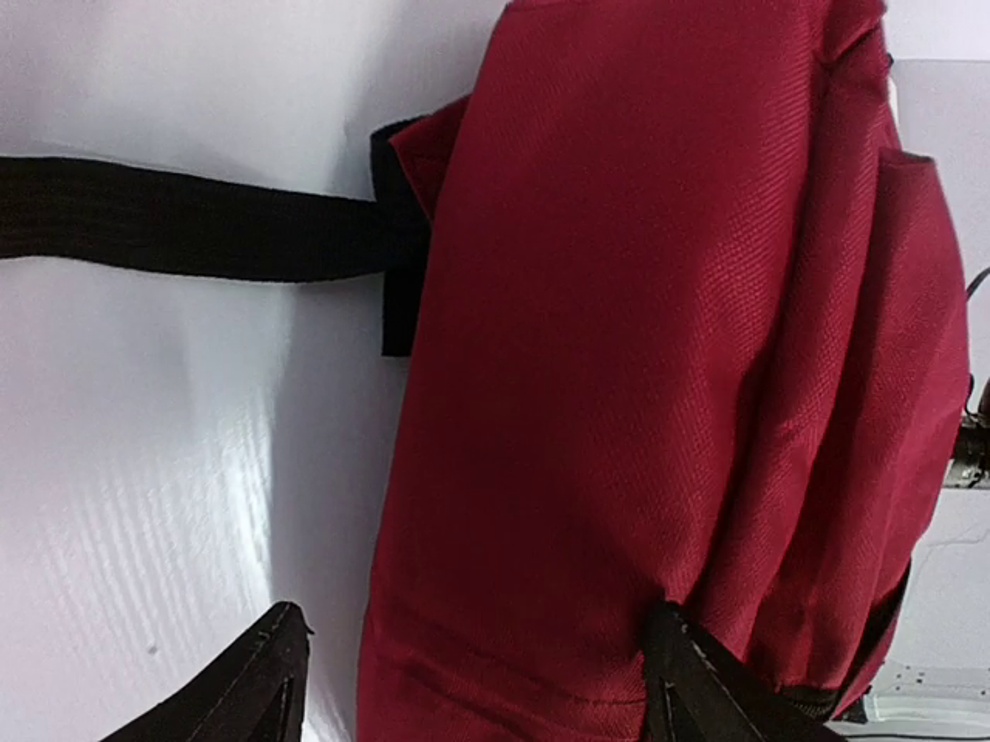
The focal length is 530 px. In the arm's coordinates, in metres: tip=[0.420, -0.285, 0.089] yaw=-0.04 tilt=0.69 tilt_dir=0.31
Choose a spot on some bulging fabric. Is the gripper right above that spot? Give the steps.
Bulging fabric: at (686, 394)
Spot straight below the gripper: (399, 553)
Gap right in the picture: about 0.032 m
Gap up in the picture: about 0.045 m
Picture right, in the arm's axes = (cos(yaw), sin(yaw)) = (cos(-0.04), sin(-0.04)) = (0.999, -0.040)
Picture up, in the arm's axes = (-sin(yaw), cos(yaw)) = (0.040, 0.999)
Move = gap right * picture right + gap up * picture up = 0.032 * (0.999, -0.040) + 0.045 * (0.040, 0.999) = (0.034, 0.044) m
New position = tip + move = (0.420, -0.285) + (0.034, 0.044) = (0.454, -0.241) m
Length of the move = sqrt(0.034^2 + 0.044^2) = 0.056 m
Lined up (within 0.02 m)? 0.056 >= 0.02, so no
